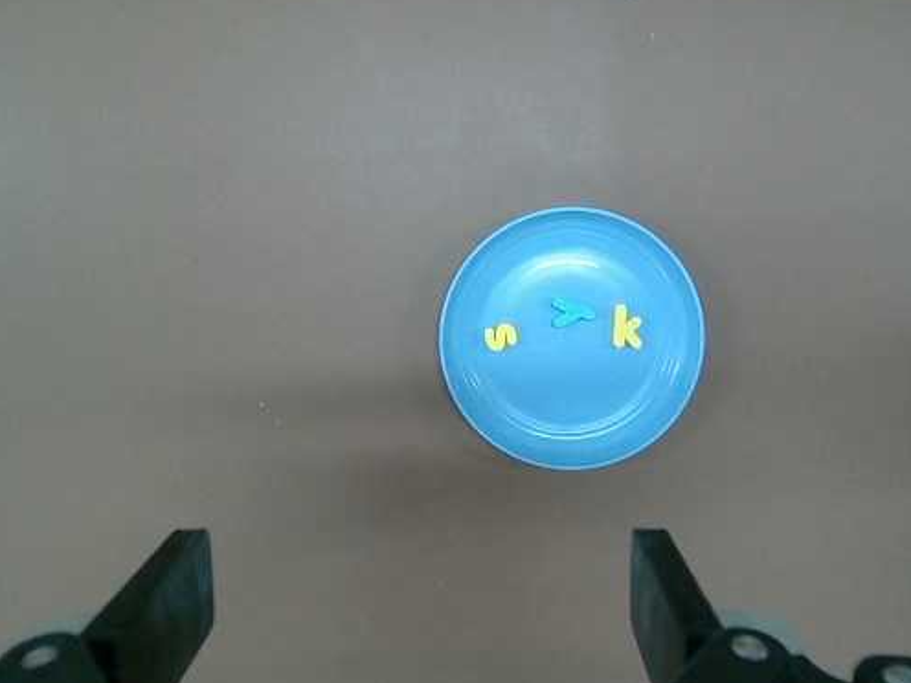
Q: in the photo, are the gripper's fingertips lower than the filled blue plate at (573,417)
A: yes
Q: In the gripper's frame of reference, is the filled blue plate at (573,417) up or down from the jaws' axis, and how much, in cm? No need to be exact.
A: down by 8 cm
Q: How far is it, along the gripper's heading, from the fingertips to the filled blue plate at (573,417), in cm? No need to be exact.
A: 38 cm
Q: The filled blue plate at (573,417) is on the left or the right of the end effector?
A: right
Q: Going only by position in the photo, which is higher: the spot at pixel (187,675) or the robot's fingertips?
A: the robot's fingertips
